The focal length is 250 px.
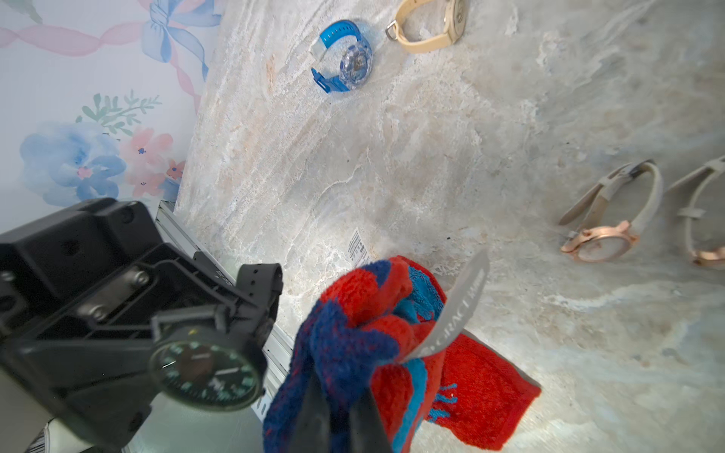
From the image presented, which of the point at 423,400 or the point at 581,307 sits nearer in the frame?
the point at 423,400

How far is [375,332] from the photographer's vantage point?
0.253ft

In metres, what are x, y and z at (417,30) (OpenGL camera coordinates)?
(0.074, 0.190, -0.264)

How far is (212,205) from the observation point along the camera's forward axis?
1.537 feet

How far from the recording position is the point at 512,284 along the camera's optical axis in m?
0.206

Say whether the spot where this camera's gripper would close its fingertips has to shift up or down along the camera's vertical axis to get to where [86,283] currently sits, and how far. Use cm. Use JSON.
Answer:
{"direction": "up", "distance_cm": 2.7}

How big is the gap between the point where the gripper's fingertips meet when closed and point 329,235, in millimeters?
223

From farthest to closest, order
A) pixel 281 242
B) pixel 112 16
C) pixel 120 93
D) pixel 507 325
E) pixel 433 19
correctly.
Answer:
pixel 120 93
pixel 112 16
pixel 281 242
pixel 433 19
pixel 507 325

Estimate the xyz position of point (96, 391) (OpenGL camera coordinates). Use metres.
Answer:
(-0.101, -0.063, -0.103)

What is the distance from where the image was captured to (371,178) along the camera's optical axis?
28.5 centimetres

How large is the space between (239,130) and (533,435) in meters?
0.505

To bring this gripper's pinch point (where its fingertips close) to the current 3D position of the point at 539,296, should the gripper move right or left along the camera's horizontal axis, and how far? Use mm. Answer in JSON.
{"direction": "right", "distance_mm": 149}

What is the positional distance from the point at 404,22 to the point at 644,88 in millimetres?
208

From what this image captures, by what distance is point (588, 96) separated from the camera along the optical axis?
18.7cm

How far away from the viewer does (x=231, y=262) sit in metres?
0.424

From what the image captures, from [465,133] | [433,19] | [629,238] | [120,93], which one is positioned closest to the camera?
[629,238]

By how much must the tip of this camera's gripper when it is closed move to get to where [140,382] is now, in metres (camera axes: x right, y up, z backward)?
(-0.085, -0.009, -0.009)

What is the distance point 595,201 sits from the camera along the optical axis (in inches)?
6.95

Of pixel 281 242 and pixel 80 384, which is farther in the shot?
pixel 281 242

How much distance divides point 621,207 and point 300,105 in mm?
344

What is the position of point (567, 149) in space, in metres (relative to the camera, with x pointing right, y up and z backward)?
(0.167, 0.054, -0.192)

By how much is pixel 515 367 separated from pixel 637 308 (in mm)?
85

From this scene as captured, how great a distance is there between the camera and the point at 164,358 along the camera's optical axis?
86 mm

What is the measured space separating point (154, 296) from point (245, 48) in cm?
45.4

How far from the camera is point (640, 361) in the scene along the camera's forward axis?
6.52 inches

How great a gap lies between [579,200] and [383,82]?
20.9 cm

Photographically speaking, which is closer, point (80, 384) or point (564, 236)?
point (80, 384)
